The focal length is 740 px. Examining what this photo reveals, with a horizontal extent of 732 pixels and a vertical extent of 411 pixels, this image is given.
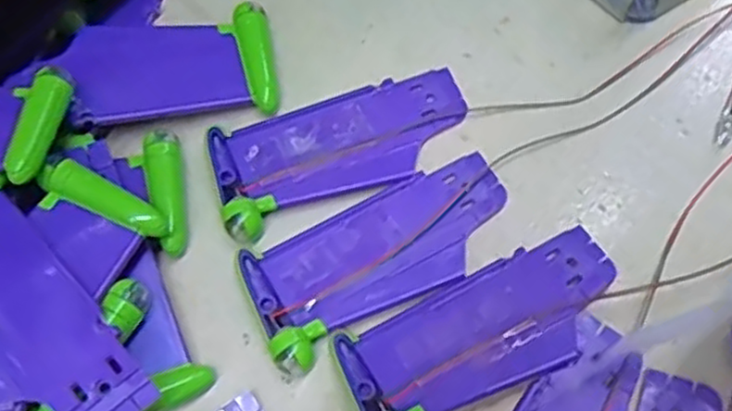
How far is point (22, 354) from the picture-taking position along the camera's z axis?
204 millimetres

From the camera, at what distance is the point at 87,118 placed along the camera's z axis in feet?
0.811

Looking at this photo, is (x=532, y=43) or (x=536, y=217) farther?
(x=532, y=43)

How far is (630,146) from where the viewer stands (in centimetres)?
25.3

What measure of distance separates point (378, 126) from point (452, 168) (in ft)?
0.097

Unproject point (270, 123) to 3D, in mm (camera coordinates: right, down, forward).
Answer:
(-34, -29, 259)

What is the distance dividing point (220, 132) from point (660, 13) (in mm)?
164

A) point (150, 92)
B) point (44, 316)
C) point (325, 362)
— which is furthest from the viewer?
point (150, 92)

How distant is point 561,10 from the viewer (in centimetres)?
27.5

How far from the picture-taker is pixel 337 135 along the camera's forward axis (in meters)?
0.255

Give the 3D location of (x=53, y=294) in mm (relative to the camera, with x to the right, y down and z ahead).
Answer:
(-90, 26, 212)

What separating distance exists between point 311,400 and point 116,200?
0.087 m

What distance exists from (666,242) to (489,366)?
0.241 ft

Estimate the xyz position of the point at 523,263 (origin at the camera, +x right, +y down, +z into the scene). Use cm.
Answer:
(5.0, 1.8, 23.5)

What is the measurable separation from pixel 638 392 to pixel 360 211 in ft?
0.334

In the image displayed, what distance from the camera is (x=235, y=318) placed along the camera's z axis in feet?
0.779

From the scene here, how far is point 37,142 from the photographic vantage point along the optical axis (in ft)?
0.738

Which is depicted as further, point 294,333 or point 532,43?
point 532,43

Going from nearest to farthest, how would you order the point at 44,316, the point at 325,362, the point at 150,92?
the point at 44,316
the point at 325,362
the point at 150,92

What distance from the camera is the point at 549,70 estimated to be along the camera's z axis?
0.870 feet

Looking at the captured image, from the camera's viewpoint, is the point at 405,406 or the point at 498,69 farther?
the point at 498,69

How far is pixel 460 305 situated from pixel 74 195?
0.408 feet

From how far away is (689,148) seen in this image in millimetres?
252
